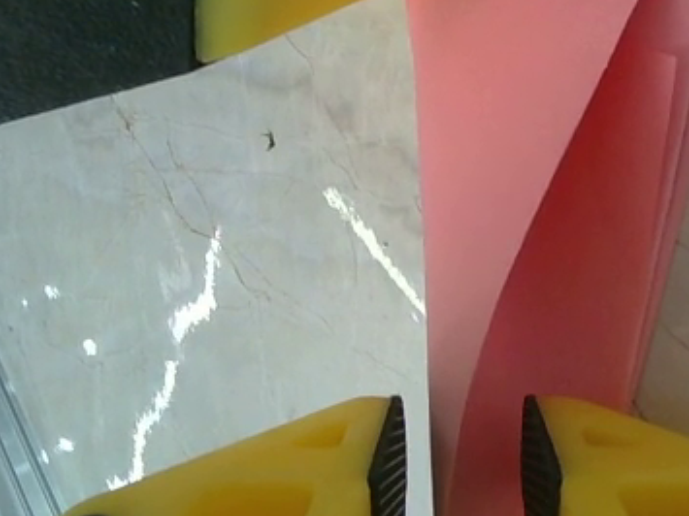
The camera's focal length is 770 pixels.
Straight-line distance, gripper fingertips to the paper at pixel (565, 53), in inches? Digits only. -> 2
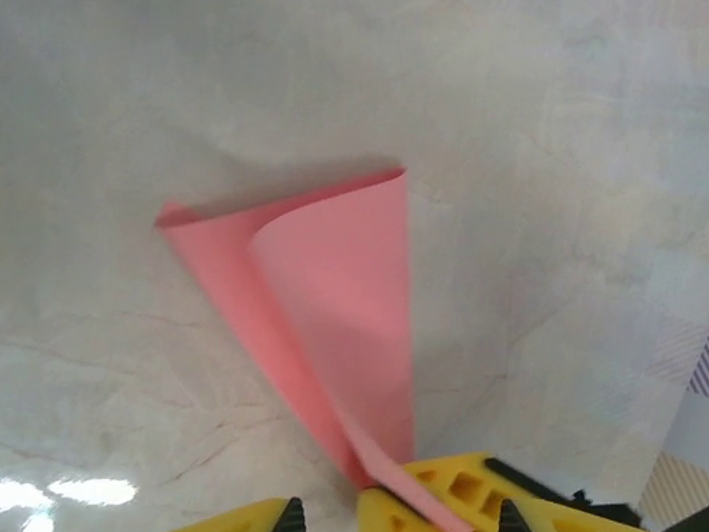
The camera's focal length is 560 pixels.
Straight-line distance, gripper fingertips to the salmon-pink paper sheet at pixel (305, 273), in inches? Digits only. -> 4
